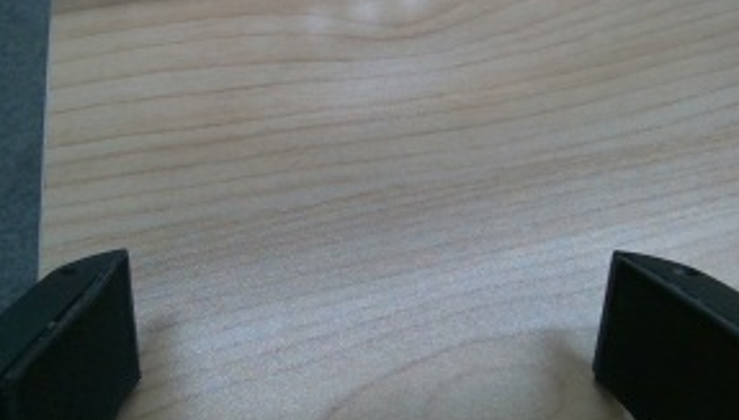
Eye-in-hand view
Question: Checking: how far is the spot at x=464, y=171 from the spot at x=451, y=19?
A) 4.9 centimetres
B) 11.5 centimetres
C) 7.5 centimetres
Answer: A

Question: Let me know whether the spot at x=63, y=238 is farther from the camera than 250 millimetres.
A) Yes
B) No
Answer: B

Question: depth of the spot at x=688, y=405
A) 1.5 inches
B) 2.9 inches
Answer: B

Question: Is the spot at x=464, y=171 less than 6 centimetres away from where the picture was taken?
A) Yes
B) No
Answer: B

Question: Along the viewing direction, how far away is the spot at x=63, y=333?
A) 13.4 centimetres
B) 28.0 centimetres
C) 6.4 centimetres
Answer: C

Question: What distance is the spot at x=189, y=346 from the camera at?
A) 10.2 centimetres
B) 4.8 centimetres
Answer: A

